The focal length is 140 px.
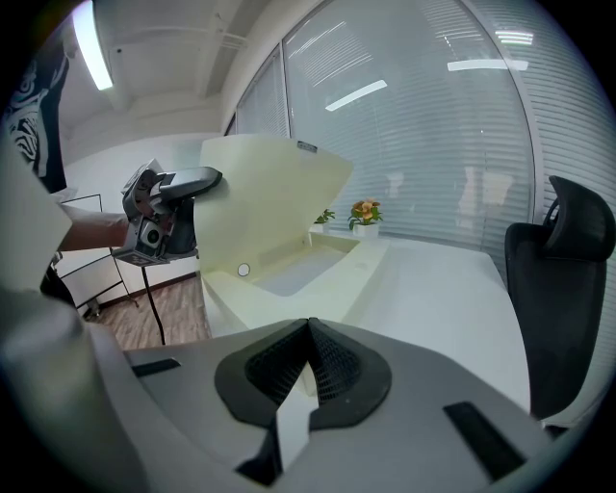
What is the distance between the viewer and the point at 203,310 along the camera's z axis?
139.2cm

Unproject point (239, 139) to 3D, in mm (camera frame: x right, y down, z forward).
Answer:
(-86, -131, 144)

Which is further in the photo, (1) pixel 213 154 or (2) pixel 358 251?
(2) pixel 358 251

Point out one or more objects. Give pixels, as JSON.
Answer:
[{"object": "white table", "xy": [443, 290]}, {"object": "lid", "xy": [261, 194]}]

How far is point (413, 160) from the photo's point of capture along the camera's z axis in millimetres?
394

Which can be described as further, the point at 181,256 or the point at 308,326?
the point at 181,256

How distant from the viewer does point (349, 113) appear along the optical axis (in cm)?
49.0

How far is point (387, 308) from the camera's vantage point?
198mm

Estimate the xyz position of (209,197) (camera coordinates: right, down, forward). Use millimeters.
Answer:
(-123, -59, 154)

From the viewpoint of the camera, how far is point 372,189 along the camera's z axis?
54.4 centimetres

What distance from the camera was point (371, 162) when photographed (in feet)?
1.67

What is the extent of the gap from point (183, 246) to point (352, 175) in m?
0.64

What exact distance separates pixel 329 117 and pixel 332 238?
620 mm

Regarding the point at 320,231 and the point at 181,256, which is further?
the point at 320,231

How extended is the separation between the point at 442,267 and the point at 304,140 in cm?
87.1

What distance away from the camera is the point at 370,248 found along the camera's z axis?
0.28m

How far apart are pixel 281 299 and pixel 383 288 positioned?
0.639 feet

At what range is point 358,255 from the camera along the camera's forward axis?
0.24 meters
